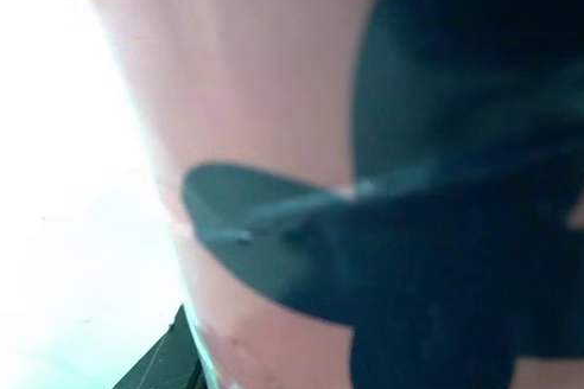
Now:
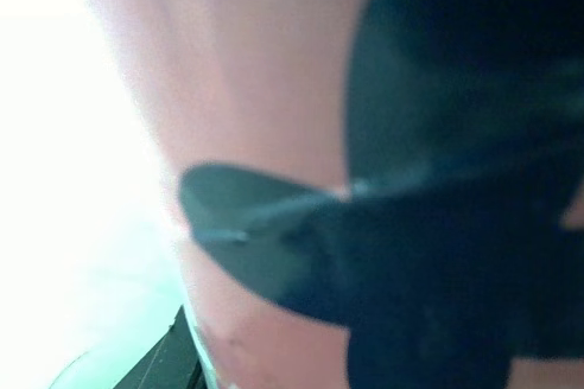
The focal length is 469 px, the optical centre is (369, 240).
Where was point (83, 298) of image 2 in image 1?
out of view
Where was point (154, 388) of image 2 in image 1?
on the gripper
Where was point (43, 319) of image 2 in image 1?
out of view
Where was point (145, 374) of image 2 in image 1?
on the gripper
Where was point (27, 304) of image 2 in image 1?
out of view
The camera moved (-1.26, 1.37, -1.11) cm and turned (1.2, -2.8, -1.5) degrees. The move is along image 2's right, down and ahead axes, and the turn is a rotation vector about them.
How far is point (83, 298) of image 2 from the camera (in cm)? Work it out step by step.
In image 1: out of view, so can't triangulate
Depth by eye ≈ 11.1 cm
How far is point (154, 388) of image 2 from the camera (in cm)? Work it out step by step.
In image 1: it moves with the camera, so can't triangulate
Depth by eye ≈ 6.4 cm
